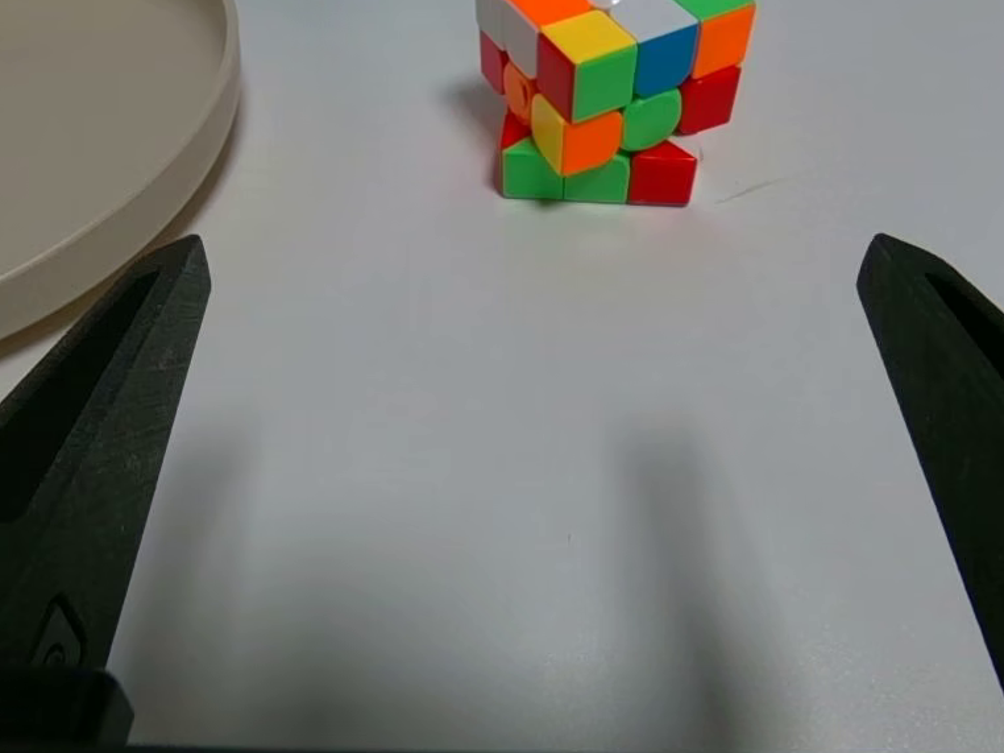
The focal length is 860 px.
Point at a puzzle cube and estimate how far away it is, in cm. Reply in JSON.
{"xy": [617, 25], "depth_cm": 22.2}
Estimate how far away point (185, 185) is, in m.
0.25
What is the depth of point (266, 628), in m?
0.18
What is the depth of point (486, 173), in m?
0.27
